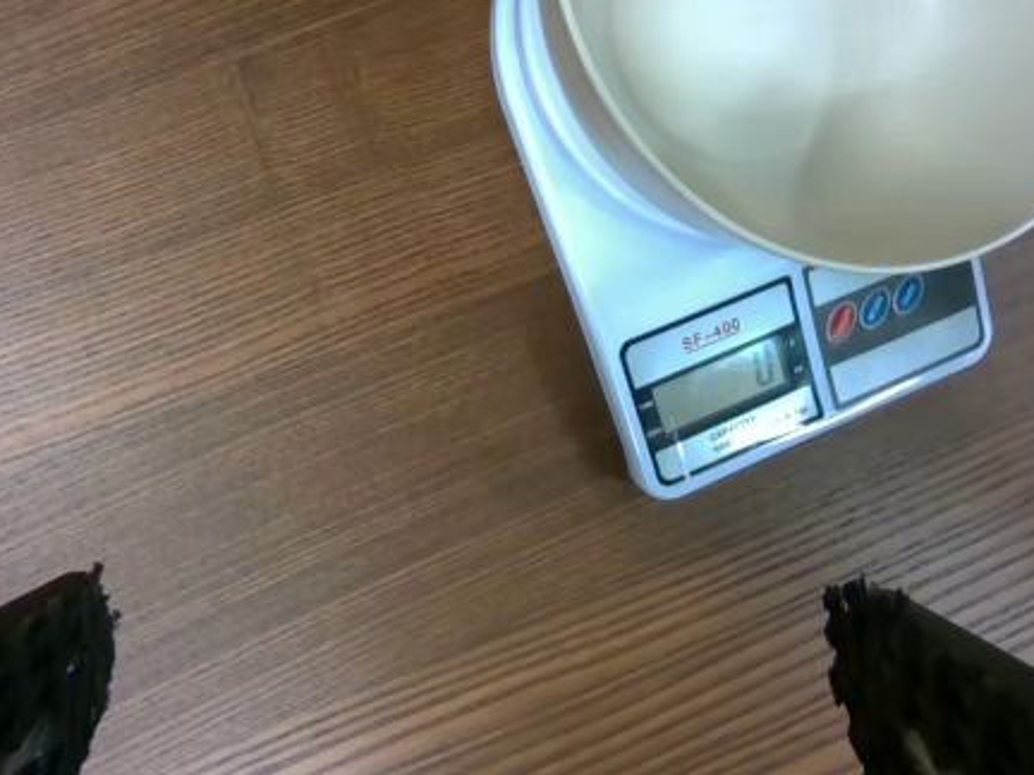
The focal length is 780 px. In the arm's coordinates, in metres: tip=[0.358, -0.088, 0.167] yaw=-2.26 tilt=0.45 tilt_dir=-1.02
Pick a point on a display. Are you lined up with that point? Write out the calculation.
Display: at (736, 379)
Going straight down, the gripper lands at: (408, 425)
Error right in the picture ≈ 0.114 m
Error up in the picture ≈ 0.017 m
Picture right, in the arm's axes = (cos(yaw), sin(yaw)) = (cos(-2.26), sin(-2.26)) = (-0.636, -0.772)
Picture up, in the arm's axes = (-sin(yaw), cos(yaw)) = (0.772, -0.636)
Move = error right × picture right + error up × picture up = 0.114 × (-0.636, -0.772) + 0.017 × (0.772, -0.636) = (-0.059, -0.099) m
New position = tip + move = (0.358, -0.088) + (-0.059, -0.099) = (0.299, -0.187) m
Length of the move = √((-0.059)² + (-0.099)²) = 0.115 m
Lined up (within 0.02 m)? 0.115 ≥ 0.02, so no
